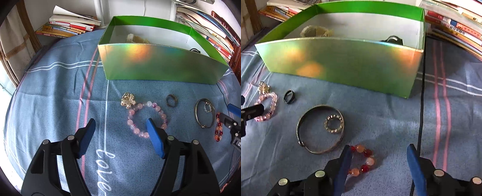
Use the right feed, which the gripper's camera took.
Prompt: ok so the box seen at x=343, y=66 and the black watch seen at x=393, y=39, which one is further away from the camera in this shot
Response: black watch

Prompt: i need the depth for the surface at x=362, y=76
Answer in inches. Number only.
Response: 6.3

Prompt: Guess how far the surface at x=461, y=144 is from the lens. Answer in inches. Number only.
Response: 4.6

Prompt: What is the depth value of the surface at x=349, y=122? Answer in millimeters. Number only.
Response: 152

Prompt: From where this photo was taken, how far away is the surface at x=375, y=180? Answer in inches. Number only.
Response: 4.3

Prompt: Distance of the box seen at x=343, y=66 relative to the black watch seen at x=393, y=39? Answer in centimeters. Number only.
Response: 10.3

